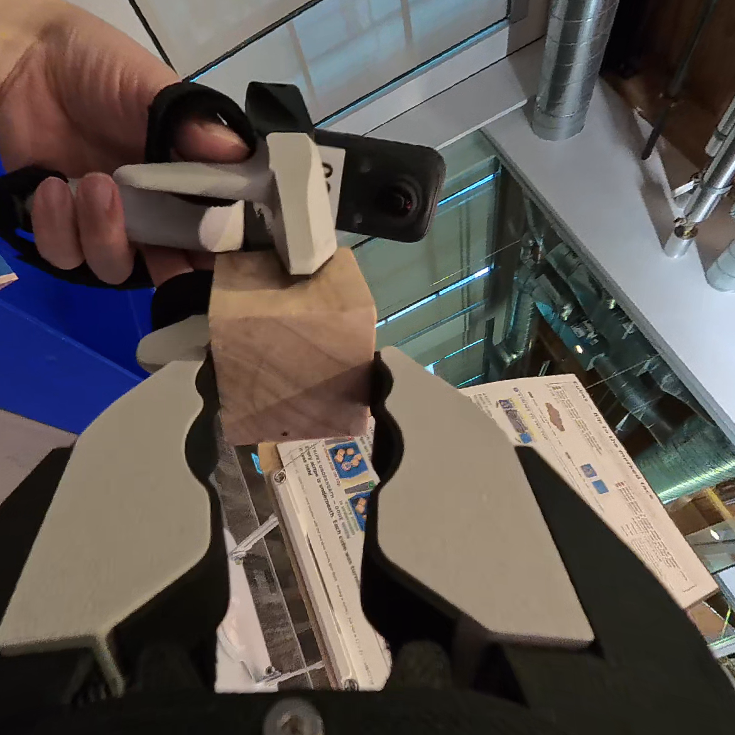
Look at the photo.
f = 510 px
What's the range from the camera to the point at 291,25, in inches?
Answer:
~110.9 in.
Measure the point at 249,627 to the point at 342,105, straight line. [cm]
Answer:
~349.9 cm.
